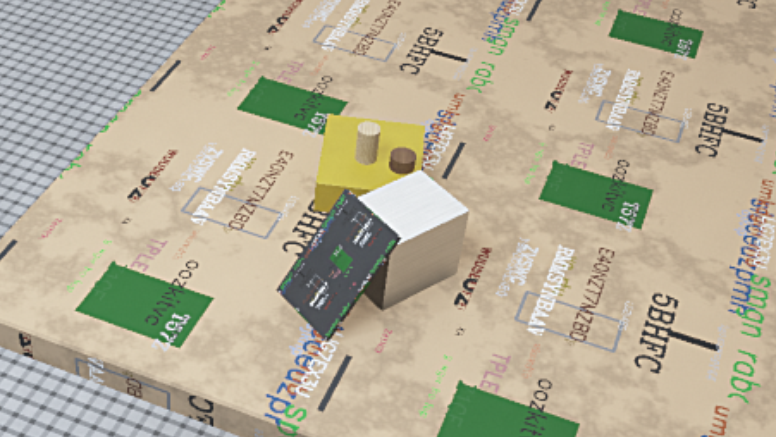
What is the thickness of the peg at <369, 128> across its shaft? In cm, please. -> approximately 1.7cm
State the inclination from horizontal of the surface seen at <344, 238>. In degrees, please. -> approximately 51°
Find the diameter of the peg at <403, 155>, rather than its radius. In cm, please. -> approximately 2.0cm
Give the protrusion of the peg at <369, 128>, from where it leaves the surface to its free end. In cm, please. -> approximately 2.9cm
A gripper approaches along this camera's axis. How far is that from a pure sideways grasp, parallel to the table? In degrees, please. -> approximately 41°
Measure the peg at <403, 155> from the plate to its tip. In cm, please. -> approximately 1.1cm
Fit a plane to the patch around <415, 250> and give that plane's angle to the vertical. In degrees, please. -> approximately 0°
